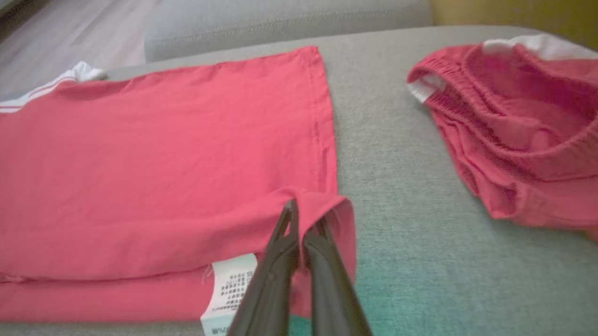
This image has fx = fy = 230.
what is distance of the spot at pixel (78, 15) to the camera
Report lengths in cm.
Maybe 160.0 cm.

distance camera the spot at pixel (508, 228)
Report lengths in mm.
The camera is 128 mm from the spot at pixel (508, 228).

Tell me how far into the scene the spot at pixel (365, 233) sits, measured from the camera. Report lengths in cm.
Somewhere near 13.2 cm.

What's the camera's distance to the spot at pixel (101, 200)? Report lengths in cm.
I'd estimate 15.7 cm.

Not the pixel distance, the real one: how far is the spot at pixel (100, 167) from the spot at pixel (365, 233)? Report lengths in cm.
About 20.0 cm, straight-line.

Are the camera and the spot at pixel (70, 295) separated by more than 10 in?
No.

